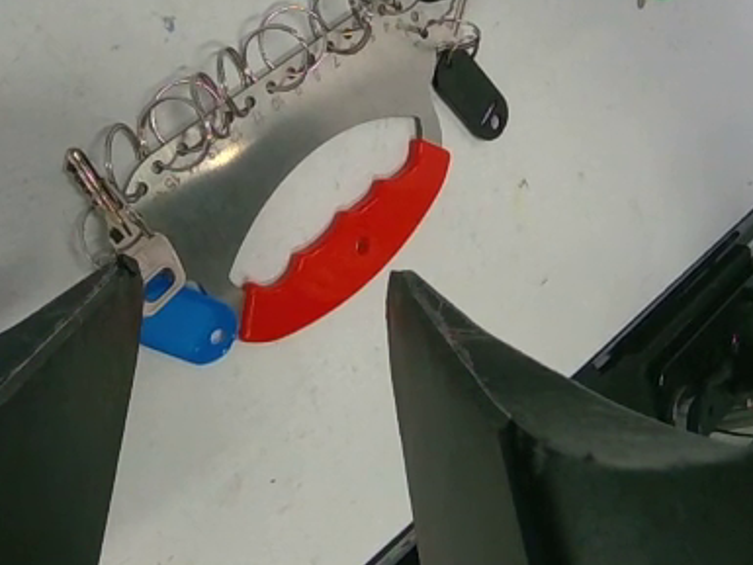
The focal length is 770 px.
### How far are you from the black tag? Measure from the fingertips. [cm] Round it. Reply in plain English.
That's about 20cm.

